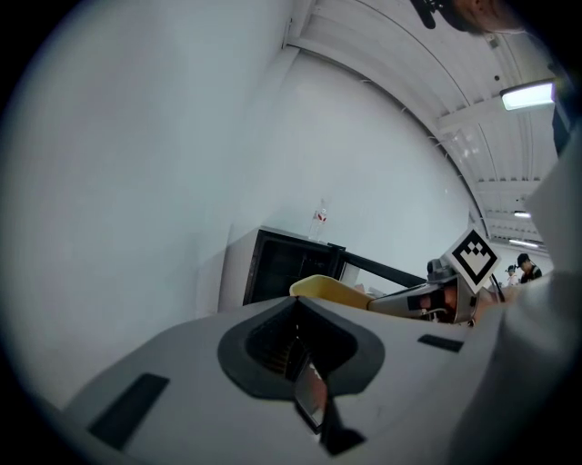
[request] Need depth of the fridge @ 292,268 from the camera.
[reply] That's 86.7 cm.
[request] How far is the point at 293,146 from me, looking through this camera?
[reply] Maybe 85.9 cm.
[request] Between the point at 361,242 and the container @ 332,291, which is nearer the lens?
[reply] That's the container @ 332,291.
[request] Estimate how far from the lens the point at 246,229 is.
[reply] I'd say 85.5 cm.
